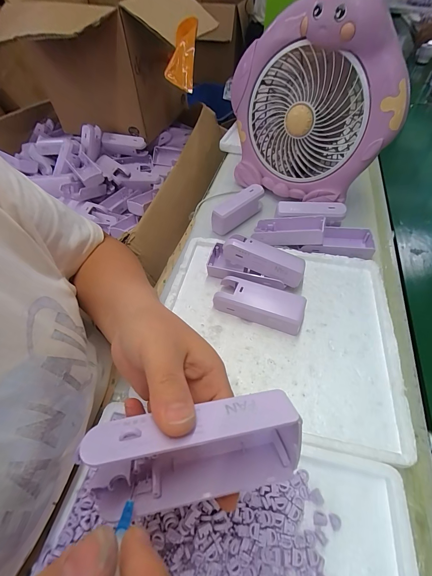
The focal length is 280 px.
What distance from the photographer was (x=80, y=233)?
30.2 cm

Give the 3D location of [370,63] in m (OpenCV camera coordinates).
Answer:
(0.193, -0.281, 0.346)

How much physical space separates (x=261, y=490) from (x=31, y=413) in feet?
0.62

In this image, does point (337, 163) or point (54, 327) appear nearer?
point (54, 327)

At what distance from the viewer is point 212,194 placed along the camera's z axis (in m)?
0.54

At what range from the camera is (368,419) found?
0.893 feet

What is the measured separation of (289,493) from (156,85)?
30.78 inches

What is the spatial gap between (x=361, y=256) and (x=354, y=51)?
261 mm

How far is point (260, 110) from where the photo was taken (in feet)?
1.57

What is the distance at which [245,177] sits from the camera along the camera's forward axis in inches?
20.69

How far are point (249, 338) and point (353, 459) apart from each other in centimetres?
14.8

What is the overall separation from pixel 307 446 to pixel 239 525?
3.33 inches

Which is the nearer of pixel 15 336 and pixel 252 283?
pixel 15 336

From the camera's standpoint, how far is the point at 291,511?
22.6 centimetres

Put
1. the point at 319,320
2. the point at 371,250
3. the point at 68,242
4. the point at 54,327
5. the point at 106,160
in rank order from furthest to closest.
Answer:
the point at 106,160
the point at 371,250
the point at 319,320
the point at 68,242
the point at 54,327

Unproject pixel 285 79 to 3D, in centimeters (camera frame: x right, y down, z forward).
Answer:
(10.5, -31.5, 41.8)

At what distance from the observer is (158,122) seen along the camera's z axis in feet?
2.41

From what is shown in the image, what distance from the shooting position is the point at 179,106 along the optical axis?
77.0 centimetres

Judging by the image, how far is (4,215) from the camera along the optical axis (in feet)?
0.69

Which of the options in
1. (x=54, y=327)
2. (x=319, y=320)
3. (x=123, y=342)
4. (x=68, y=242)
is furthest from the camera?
(x=319, y=320)

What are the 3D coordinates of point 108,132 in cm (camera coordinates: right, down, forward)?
(-26.5, -38.2, 68.2)

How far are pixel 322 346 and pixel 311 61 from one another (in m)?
0.40

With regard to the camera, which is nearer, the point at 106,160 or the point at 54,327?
the point at 54,327
